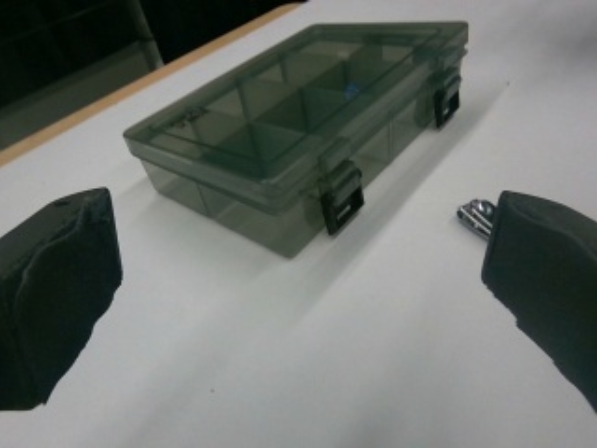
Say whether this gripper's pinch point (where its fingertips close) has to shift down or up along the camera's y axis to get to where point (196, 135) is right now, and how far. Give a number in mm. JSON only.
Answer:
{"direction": "up", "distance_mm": 47}

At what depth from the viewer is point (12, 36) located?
1399 millimetres

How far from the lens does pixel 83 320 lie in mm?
76

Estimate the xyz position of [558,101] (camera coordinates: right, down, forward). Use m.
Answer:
(0.173, -0.081, 0.278)

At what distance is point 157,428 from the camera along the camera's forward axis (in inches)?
5.87

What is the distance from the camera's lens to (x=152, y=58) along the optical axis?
68.77 inches

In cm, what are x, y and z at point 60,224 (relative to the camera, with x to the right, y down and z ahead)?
(-4.5, 0.0, 7.4)

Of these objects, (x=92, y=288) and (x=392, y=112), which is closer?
(x=92, y=288)

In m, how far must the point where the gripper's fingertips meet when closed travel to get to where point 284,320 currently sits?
0.085

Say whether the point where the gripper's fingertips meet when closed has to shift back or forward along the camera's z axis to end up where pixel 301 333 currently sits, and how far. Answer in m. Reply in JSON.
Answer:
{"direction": "forward", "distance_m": 0.064}

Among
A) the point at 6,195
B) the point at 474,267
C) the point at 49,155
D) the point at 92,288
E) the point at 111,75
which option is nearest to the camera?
the point at 92,288

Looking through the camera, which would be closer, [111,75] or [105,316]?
[105,316]

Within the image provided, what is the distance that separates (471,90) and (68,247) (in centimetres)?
31.0

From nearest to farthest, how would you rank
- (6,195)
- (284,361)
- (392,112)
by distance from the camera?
(284,361) < (392,112) < (6,195)

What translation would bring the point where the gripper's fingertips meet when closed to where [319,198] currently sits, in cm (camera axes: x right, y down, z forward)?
(1.2, -0.8, 9.2)

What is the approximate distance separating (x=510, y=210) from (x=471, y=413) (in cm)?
8.6

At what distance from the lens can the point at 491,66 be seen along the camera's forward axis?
0.336 meters

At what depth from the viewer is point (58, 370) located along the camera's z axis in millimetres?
68

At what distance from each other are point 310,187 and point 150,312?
99mm

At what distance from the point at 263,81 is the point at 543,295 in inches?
9.64

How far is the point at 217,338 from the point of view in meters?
0.176

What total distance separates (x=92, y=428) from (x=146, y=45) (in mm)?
1876

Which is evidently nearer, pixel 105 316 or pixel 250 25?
pixel 105 316

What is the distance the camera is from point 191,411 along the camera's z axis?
0.152 meters

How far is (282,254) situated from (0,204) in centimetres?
24.5

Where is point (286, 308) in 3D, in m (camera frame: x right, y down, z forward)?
(-0.006, 0.038, 0.183)

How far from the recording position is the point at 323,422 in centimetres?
14.2
